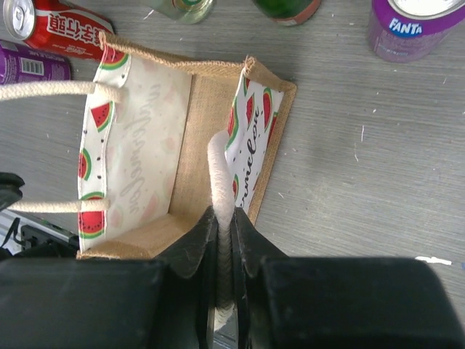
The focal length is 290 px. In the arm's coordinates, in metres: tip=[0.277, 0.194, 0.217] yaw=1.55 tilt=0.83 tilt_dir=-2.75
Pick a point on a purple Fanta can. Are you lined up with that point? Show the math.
Purple Fanta can: pixel (418, 25)
Going straight down, the gripper lands at: (298, 171)
Gap right in the picture ≈ 0.095 m
Gap up in the picture ≈ 0.110 m
Picture right, in the arm's axes = (cos(yaw), sin(yaw)) = (cos(1.55), sin(1.55)) = (0.021, 1.000)
Picture up, in the arm's axes = (-sin(yaw), cos(yaw)) = (-1.000, 0.021)
Move = gap right * picture right + gap up * picture up = 0.095 * (0.021, 1.000) + 0.110 * (-1.000, 0.021) = (-0.108, 0.097) m
Goal = tip + move = (0.277, 0.194) + (-0.108, 0.097) = (0.169, 0.291) m
Distance to move = sqrt((-0.108)^2 + 0.097^2) = 0.145 m
Lined up (within 0.02 m)? 0.145 >= 0.02, so no
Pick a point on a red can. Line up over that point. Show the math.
Red can: pixel (62, 29)
Going straight down, the gripper lands at: (298, 171)
Gap right in the picture ≈ -0.260 m
Gap up in the picture ≈ 0.168 m
Picture right, in the arm's axes = (cos(yaw), sin(yaw)) = (cos(1.55), sin(1.55)) = (0.021, 1.000)
Picture up, in the arm's axes = (-sin(yaw), cos(yaw)) = (-1.000, 0.021)
Move = gap right * picture right + gap up * picture up = -0.260 * (0.021, 1.000) + 0.168 * (-1.000, 0.021) = (-0.173, -0.256) m
Goal = tip + move = (0.277, 0.194) + (-0.173, -0.256) = (0.104, -0.062) m
Distance to move = sqrt((-0.173)^2 + (-0.256)^2) = 0.309 m
Lined up already (within 0.02 m)? 0.309 >= 0.02, so no
